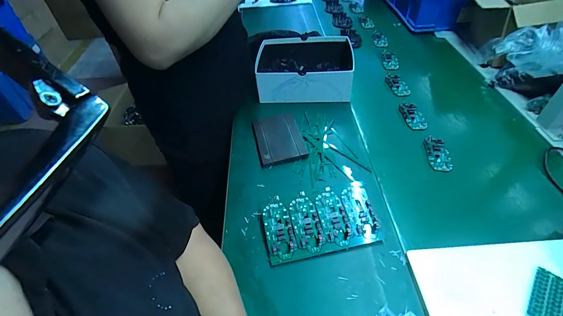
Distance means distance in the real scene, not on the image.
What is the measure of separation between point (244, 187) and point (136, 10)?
334 millimetres

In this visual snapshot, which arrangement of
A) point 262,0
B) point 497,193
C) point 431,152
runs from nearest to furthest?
1. point 431,152
2. point 497,193
3. point 262,0

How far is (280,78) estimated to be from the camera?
2.217ft

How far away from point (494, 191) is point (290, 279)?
75.9 centimetres

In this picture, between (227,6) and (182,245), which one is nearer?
(182,245)

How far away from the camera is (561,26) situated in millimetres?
756

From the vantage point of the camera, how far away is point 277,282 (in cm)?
44.9

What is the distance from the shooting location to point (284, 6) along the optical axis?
1.080 m

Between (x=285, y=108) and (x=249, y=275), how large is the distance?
1.319ft

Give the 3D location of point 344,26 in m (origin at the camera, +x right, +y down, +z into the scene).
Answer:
(0.217, -0.456, 1.017)

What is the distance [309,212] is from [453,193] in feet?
2.124

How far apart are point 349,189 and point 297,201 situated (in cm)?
9.8

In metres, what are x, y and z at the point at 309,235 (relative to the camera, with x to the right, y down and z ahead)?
(0.046, 0.126, 0.482)

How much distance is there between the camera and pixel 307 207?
1.663 feet

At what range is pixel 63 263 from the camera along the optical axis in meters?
0.195

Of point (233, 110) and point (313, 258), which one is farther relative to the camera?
point (233, 110)

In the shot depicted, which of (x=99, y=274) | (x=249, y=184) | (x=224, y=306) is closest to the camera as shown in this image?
(x=99, y=274)

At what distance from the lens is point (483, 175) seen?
2.954ft

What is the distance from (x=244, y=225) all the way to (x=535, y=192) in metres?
0.833

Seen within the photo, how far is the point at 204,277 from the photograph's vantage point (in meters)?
0.392

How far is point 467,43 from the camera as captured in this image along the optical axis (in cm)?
105.5

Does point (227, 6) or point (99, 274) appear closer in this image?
point (99, 274)

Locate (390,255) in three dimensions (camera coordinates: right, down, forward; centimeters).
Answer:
(17.4, 15.5, 46.7)
